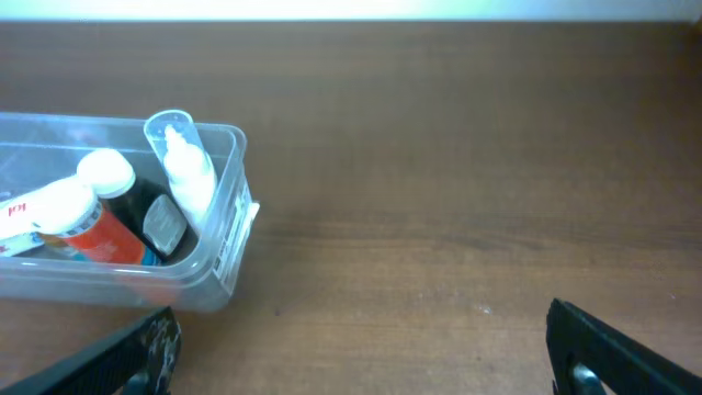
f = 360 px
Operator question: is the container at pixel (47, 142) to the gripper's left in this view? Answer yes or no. yes
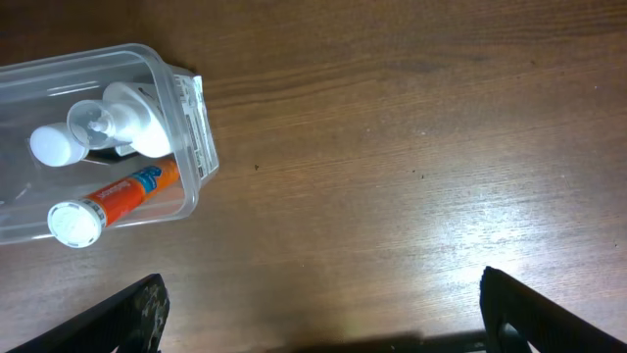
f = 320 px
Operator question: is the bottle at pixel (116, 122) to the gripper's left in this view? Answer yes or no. yes
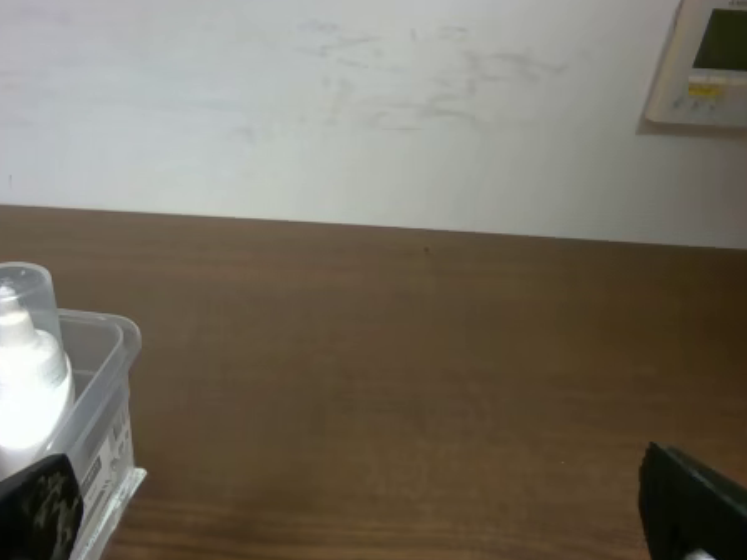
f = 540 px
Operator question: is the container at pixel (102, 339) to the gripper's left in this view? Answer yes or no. yes
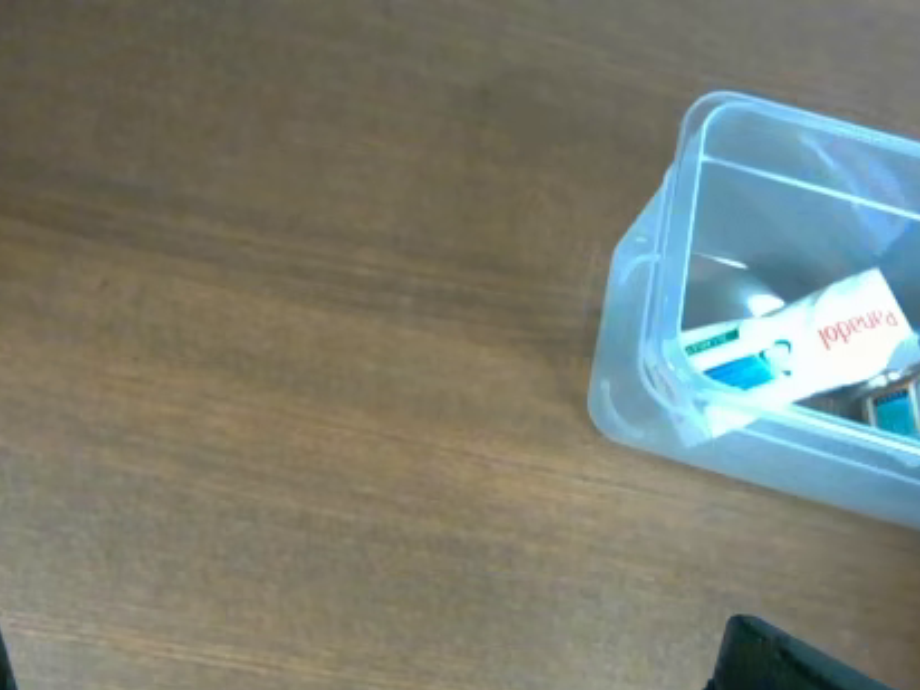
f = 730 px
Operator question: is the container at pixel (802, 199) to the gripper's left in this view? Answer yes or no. no
